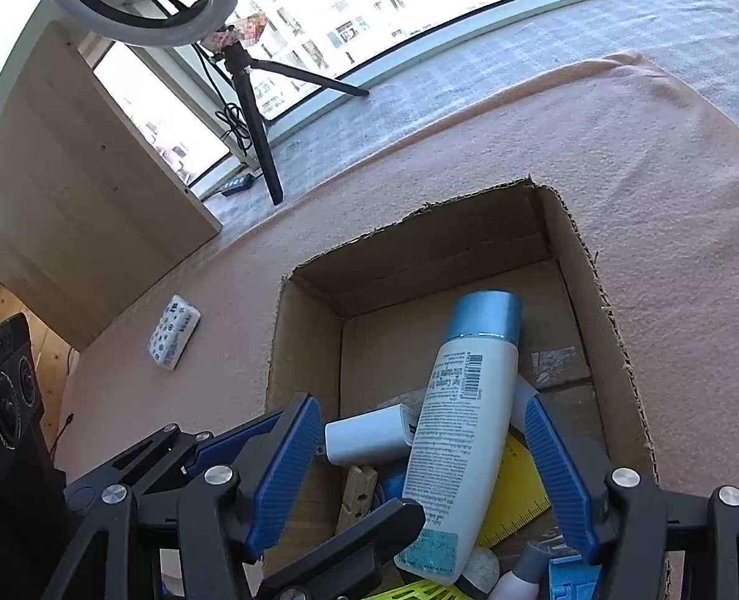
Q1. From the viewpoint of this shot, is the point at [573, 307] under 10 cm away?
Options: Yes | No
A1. No

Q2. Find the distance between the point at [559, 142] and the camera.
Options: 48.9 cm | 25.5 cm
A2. 25.5 cm

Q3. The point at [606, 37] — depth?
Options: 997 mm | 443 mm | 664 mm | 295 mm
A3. 295 mm

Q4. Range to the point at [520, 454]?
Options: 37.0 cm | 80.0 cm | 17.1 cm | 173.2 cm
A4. 17.1 cm

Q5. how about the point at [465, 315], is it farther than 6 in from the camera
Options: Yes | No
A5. Yes

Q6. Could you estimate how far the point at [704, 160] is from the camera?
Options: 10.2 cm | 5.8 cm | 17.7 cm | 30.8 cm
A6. 17.7 cm

